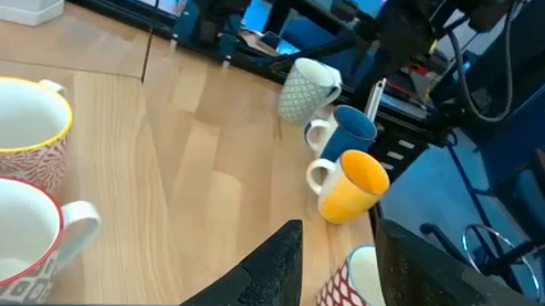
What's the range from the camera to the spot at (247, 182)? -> 57.3 centimetres
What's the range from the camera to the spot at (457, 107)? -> 84.4 centimetres
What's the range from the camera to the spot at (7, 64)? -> 48.3 centimetres
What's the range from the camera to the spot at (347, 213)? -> 54.9 centimetres
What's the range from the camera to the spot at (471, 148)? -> 320.7 centimetres
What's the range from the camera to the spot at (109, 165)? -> 44.3 centimetres
